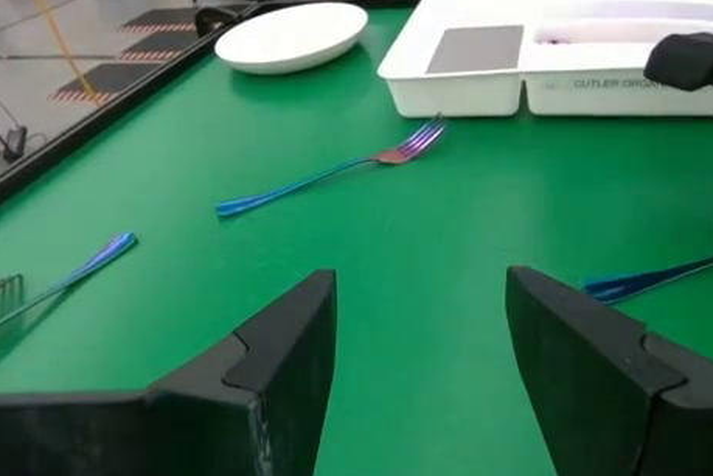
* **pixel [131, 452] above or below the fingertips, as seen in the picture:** Below.
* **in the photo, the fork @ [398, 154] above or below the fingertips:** Above.
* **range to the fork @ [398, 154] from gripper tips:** 33cm.
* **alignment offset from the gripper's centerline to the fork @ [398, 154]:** Right 1cm, then down 5cm.
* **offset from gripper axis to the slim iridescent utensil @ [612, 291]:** Right 12cm, then down 9cm.
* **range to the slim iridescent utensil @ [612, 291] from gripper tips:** 22cm.
